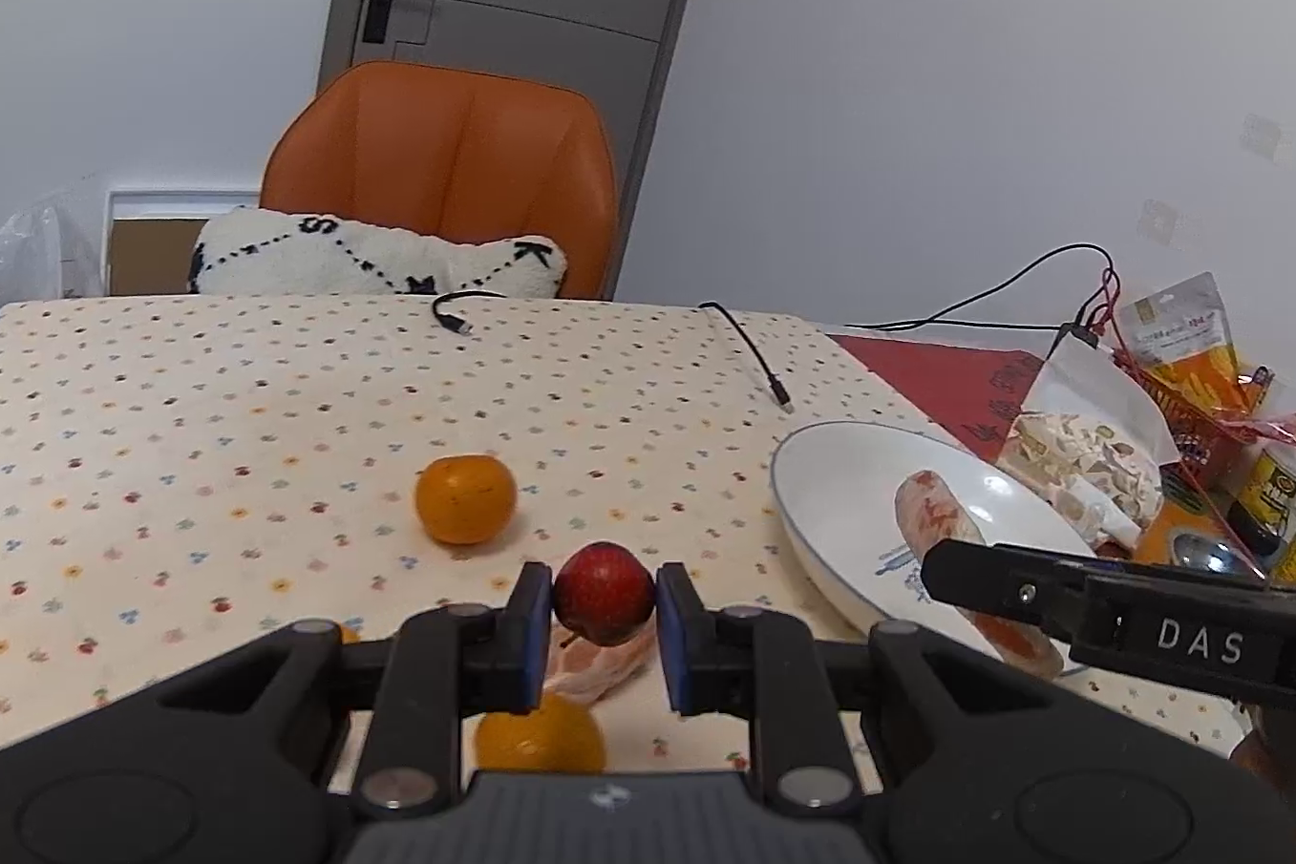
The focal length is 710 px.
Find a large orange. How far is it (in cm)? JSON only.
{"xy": [464, 495], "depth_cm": 28.1}
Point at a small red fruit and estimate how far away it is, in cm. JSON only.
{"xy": [603, 590], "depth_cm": 14.6}
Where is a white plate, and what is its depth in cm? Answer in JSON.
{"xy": [836, 474], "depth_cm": 38.7}
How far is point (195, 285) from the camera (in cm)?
75.8
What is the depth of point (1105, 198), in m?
0.79
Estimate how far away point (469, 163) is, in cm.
91.9
